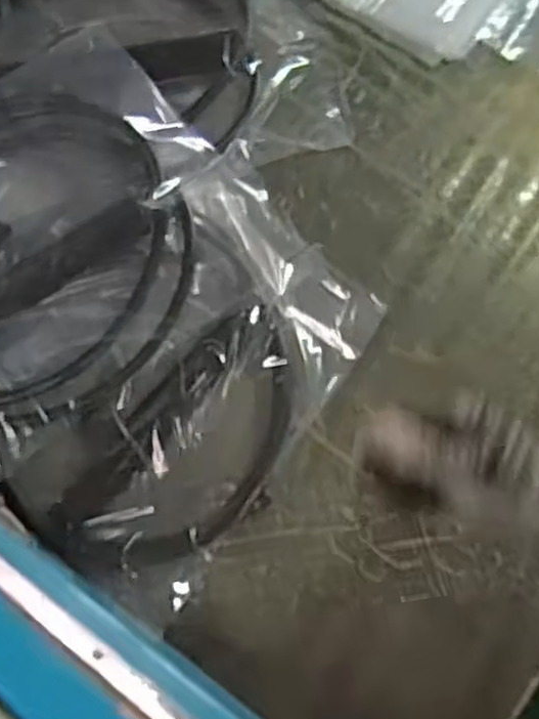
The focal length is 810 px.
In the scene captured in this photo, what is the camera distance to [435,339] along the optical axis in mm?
619

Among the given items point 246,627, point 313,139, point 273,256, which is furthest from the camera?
point 313,139

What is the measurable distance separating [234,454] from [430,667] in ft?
0.606

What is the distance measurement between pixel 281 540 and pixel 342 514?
1.80 inches

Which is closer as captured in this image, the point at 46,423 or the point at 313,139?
the point at 46,423

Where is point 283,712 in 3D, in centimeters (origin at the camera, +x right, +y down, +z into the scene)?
(0.8, 22.0, 51.7)

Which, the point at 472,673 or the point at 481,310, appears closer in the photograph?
the point at 472,673

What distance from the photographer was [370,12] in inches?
27.04

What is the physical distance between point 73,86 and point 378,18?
264mm

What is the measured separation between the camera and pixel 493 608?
0.558m

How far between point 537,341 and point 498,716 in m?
0.258

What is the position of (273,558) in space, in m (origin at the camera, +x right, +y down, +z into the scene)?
(0.002, 0.132, 0.548)

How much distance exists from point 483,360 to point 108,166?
1.020ft

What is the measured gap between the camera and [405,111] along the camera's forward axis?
0.665 m

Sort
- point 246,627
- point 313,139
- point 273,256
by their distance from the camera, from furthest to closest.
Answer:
point 313,139 > point 273,256 > point 246,627

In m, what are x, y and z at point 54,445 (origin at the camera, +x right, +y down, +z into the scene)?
(-0.144, 0.057, 0.535)

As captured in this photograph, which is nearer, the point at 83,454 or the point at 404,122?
the point at 83,454

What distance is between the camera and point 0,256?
0.554m

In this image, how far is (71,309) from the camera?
0.566 meters

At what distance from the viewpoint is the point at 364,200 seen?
63.7 centimetres

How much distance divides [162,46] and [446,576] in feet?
1.431

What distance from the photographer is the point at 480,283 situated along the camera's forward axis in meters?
0.621

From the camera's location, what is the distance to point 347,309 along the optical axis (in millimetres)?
603
